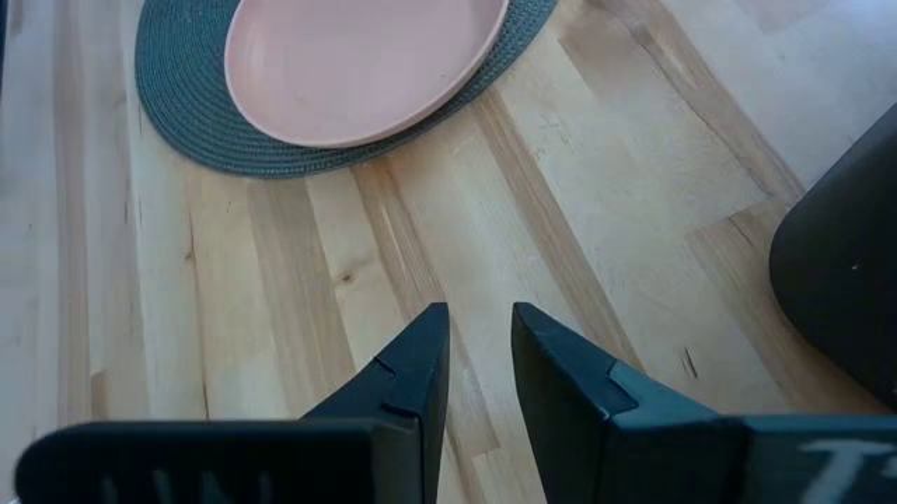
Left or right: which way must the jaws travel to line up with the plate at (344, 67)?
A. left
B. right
A
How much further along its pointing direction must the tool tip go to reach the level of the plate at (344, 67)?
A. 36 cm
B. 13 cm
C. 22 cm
C
